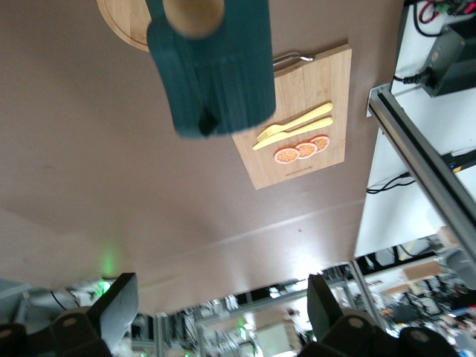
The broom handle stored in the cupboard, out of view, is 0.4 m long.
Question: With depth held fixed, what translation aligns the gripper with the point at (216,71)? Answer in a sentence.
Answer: Go 0.3 centimeters to the left and 12.3 centimeters up.

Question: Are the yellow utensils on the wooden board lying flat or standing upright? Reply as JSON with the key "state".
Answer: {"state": "lying flat"}

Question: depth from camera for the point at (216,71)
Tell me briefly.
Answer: 15.6 centimeters.

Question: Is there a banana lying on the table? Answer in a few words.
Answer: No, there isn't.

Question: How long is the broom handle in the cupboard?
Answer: The broom handle is 0.4 m long.

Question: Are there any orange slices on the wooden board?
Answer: Yes, there are orange slices on the wooden board.

